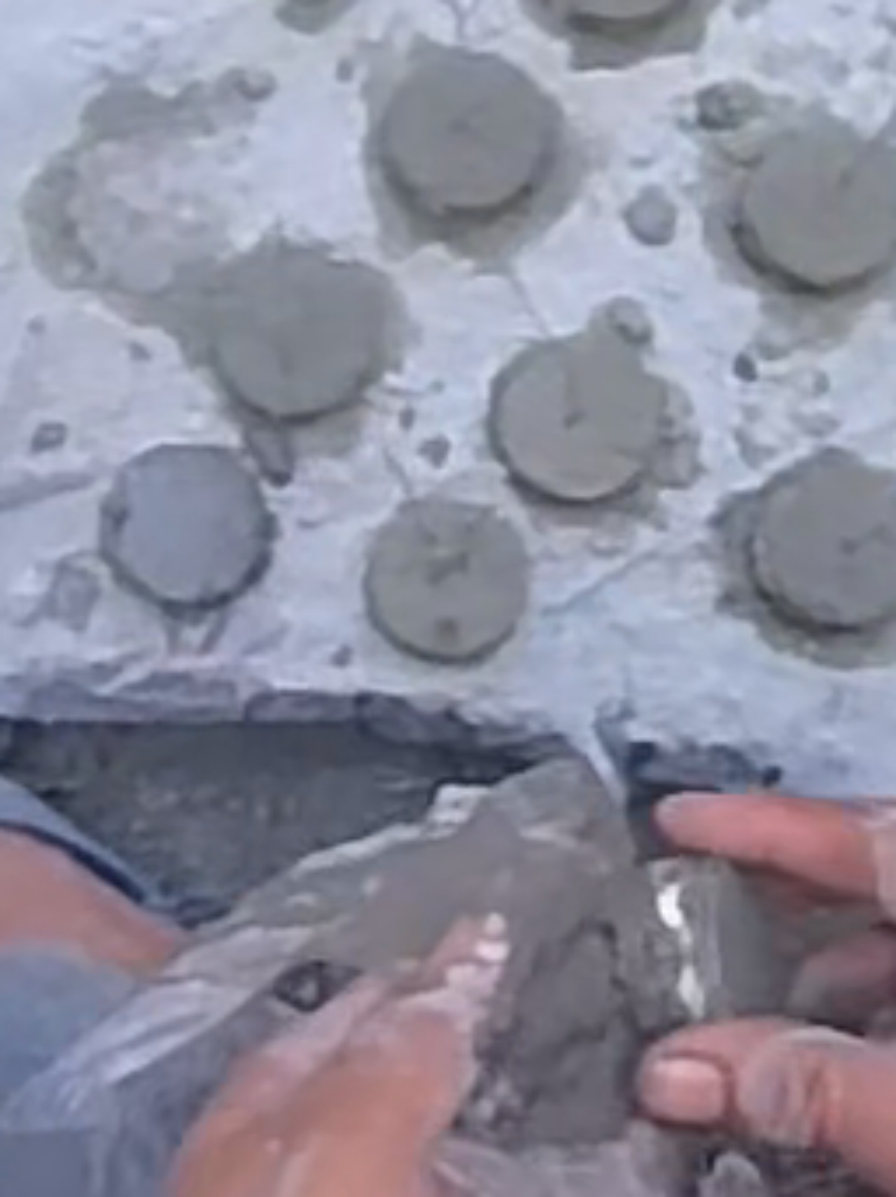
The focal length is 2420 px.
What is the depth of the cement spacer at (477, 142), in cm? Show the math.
Endpoints: (375, 131), (558, 131)
Physical span: about 5.1 cm
Apparent span = 558 - 375 = 183 px
Depth = focal length * physical span / apparent span = 2420 * 5.1 / 183 = 67.4 cm
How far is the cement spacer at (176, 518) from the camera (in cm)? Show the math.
Endpoints: (99, 531), (274, 531)
Physical span: about 4.8 cm
Apparent span = 274 - 99 = 175 px
Depth = focal length * physical span / apparent span = 2420 * 4.8 / 175 = 66.4 cm
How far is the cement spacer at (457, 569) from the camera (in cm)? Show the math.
Endpoints: (362, 580), (528, 580)
Physical span: about 4.6 cm
Apparent span = 528 - 362 = 166 px
Depth = focal length * physical span / apparent span = 2420 * 4.6 / 166 = 67.1 cm
